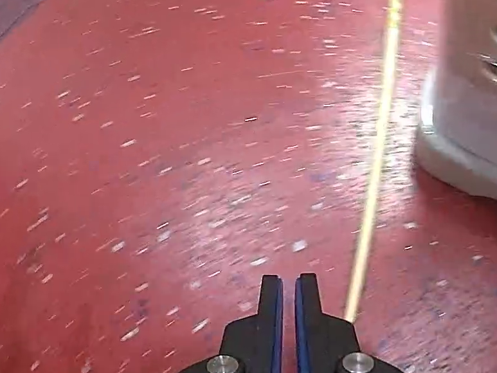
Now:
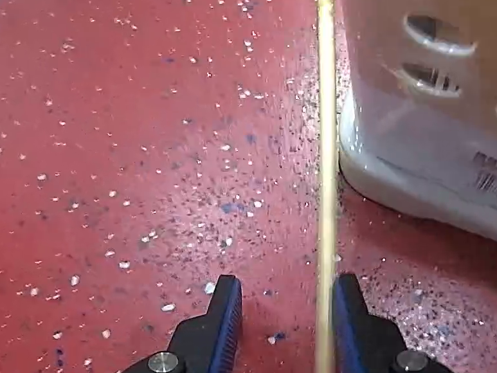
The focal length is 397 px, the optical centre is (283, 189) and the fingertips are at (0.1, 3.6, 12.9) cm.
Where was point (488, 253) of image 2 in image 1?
out of view
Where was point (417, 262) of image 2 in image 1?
[471, 235]
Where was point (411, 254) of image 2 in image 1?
[467, 229]
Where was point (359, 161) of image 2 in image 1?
[433, 143]
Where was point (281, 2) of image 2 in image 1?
[354, 8]
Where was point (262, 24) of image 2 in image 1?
[338, 25]
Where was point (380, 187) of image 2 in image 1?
[447, 166]
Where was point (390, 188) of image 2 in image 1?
[456, 167]
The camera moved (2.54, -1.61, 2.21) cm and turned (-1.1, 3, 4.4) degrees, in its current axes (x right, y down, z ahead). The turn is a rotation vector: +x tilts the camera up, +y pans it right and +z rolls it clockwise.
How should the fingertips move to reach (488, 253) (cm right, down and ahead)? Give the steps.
Same point in image 1: out of view, so can't triangulate
Depth ≈ 13.6 cm
Right of the camera ≈ 7.9 cm
Down from the camera ≈ 2.5 cm
Offset = (right, down, depth) - fingertips = (7.9, 2.5, 13.6) - (0.1, 3.6, 12.9) = (7.8, -1.1, 0.7) cm
Would closing now pinch that exact spot? no
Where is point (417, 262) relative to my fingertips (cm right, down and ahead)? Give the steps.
Same point in image 1: (471, 235)
Lens distortion: significant, but it mostly cancels in the depth
Corrected for the turn = (471, 235) rotated by (1.1, -3, -4.4) degrees = (448, 213)
Parallax in y = 213 - 262 = -49 px
Pixels from centre = 213 - 189 = 24 px
Depth = (focal length * move down - pixels from centre * move ahead) / parallax = (397 * (-1.61) - 24 * 2.21) / (-49) = (-639.17 - 53.04) / (-49) = -692.21 / (-49) = 14.1 cm
Right of the camera ≈ 5.0 cm
Down from the camera ≈ 2.7 cm
Offset = (right, down, depth) - fingertips = (5.0, 2.7, 14.1) - (0.1, 3.6, 12.9) = (4.9, -0.9, 1.2) cm
Would closing now pinch that exact spot? maybe
